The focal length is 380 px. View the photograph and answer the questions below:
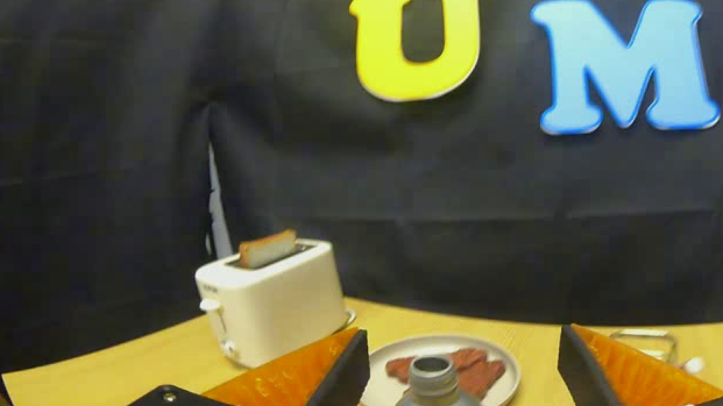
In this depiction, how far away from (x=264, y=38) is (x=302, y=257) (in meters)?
0.689

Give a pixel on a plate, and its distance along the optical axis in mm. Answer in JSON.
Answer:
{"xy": [420, 347], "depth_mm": 468}

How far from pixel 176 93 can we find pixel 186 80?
0.051 metres

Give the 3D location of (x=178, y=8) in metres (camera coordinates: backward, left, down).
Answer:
(-0.837, 0.554, -0.577)

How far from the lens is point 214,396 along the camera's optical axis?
0.310ft

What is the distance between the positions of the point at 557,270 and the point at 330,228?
0.465 metres

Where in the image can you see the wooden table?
[99,385]

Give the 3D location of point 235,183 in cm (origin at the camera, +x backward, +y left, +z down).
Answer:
(-95.3, 32.9, -5.3)

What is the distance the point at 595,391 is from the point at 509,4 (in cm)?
69.9

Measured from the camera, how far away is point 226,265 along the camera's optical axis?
50.8 cm

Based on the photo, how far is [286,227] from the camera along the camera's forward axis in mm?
883

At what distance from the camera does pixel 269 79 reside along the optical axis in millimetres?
877

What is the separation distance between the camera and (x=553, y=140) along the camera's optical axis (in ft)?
1.805

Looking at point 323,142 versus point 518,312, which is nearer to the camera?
point 518,312

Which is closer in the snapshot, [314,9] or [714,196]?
[714,196]

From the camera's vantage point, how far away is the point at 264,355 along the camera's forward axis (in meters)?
0.470

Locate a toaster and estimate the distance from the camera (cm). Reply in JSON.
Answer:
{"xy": [271, 300], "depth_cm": 47.9}

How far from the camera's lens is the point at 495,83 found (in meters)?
0.593

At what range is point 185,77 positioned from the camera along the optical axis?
2.957 feet

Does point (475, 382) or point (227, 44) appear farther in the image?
point (227, 44)
